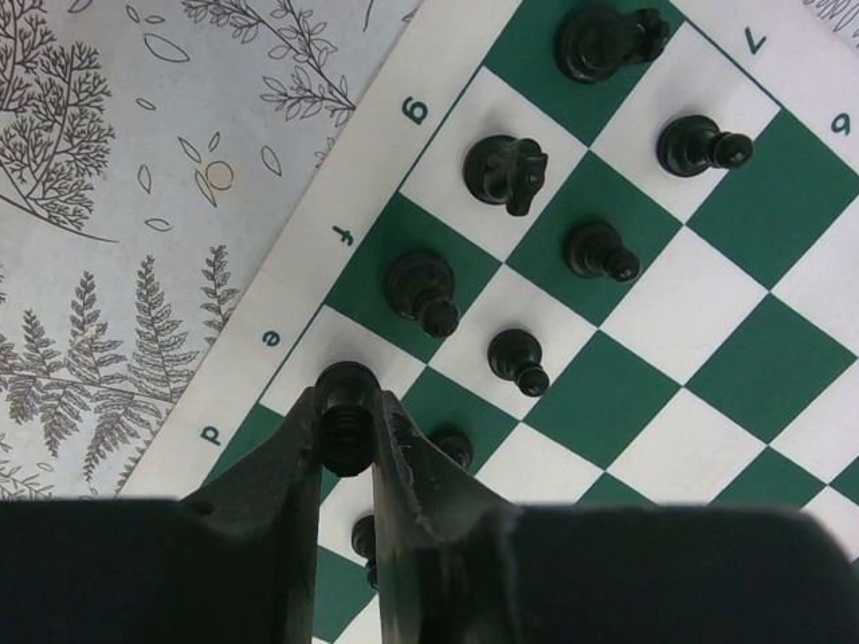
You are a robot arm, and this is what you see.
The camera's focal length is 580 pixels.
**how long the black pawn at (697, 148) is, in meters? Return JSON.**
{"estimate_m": 0.021}

